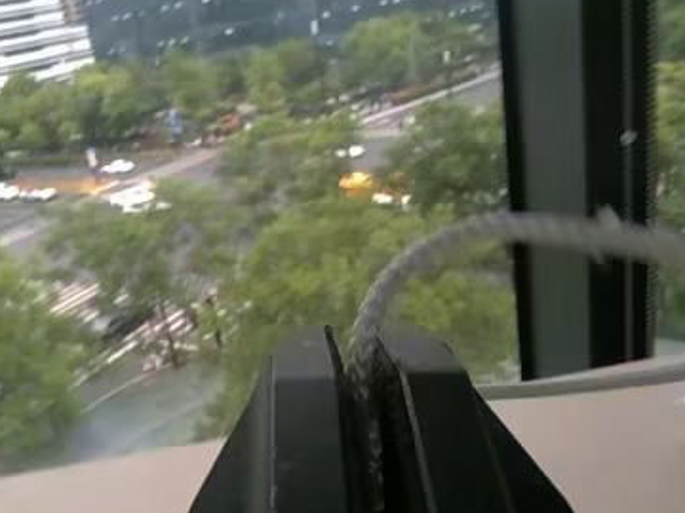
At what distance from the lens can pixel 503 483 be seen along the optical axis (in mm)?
67

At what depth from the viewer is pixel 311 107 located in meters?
0.995

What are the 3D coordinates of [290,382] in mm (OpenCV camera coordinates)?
(-6, 13, 78)

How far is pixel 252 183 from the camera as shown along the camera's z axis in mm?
1008

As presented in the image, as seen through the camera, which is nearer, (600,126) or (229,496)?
(229,496)

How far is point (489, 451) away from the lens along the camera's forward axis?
0.230ft

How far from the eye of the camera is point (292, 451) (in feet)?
0.225

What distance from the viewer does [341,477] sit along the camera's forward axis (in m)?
0.066

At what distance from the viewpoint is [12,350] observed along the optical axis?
1.000m

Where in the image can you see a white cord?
(526, 228)

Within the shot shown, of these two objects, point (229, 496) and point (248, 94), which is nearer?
point (229, 496)

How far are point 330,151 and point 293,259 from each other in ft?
0.513

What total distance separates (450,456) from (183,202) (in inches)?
37.65

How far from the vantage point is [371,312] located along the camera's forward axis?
3.74 inches

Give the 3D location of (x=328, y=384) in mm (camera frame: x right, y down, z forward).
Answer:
(-2, 13, 78)

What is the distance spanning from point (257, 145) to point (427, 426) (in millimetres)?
945

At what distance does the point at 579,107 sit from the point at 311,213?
37.5 centimetres
